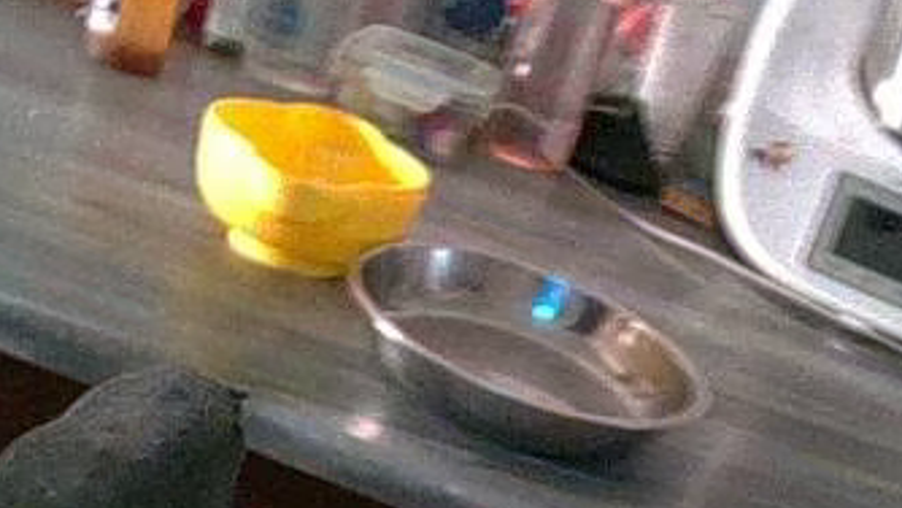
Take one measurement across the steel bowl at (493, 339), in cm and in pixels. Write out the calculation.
Actual size ≈ 14.6 cm
Endpoints: (355, 271), (672, 429)
Apparent size = sqrt((672 - 355)^2 + (429 - 271)^2) = 354 px
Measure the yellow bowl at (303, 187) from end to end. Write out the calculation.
Actual size ≈ 9.9 cm
Endpoints: (197, 161), (415, 215)
Apparent size = sqrt((415 - 197)^2 + (215 - 161)^2) = 225 px
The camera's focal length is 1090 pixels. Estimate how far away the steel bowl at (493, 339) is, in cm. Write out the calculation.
Depth = focal length * actual size / apparent size = 1090 * 14.6 / 354 = 45.0 cm
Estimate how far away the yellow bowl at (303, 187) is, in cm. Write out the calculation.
Depth = focal length * actual size / apparent size = 1090 * 9.9 / 225 = 48.0 cm
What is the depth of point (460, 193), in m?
0.717
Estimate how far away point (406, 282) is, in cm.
47.7
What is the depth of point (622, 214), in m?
0.814
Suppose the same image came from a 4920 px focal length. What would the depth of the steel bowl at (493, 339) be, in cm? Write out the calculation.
Depth = focal length * actual size / apparent size = 4920 * 14.6 / 354 = 202.9 cm
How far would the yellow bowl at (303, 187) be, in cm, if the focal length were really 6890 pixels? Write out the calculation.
Depth = focal length * actual size / apparent size = 6890 * 9.9 / 225 = 303.2 cm
